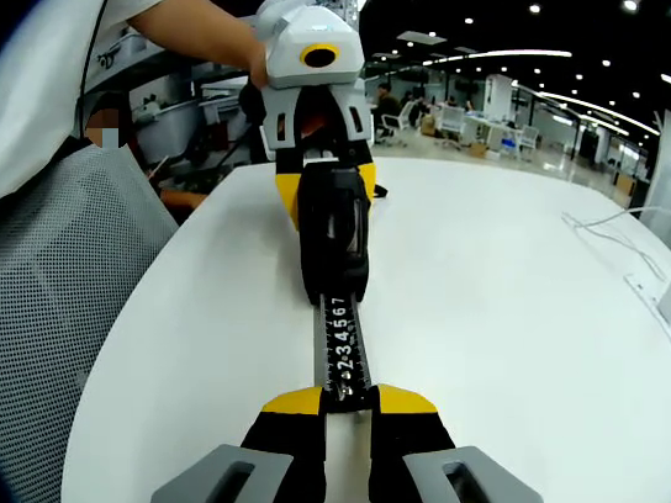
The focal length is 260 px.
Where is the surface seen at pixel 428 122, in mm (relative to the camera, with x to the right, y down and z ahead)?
(1650, -2344, 4094)

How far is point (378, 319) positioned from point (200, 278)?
6.14 inches

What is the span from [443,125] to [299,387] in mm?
4826

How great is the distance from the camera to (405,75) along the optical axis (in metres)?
4.282

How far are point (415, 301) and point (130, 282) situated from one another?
292mm

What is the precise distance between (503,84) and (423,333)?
5884 millimetres

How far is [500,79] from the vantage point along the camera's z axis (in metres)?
3.617

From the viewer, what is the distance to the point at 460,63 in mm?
3843

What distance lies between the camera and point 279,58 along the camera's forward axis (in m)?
0.140

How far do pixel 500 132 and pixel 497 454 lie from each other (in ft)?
15.664

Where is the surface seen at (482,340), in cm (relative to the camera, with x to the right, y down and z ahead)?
(9.7, 5.9, 14.6)

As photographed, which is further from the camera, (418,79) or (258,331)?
(418,79)

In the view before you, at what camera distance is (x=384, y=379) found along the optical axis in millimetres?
131

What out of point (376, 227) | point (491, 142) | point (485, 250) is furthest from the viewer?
point (491, 142)

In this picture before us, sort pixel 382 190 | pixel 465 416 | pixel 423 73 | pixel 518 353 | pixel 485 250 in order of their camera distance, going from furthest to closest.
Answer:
pixel 423 73 → pixel 382 190 → pixel 485 250 → pixel 518 353 → pixel 465 416

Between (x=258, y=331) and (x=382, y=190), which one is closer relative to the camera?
(x=258, y=331)

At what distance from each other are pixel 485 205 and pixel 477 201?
0.015 metres

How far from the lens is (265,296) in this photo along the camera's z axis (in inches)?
7.43

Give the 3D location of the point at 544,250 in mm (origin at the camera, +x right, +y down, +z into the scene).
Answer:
(235, -2, 226)

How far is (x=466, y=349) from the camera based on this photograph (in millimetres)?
142

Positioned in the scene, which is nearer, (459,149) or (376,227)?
(376,227)

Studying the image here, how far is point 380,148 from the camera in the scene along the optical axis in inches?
138.59

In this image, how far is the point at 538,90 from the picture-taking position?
325.8 centimetres
